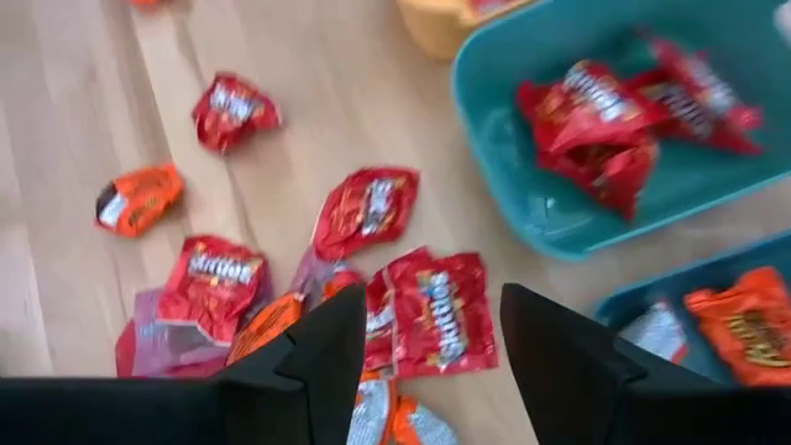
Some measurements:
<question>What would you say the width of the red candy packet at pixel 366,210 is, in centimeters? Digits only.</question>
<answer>5.3</answer>
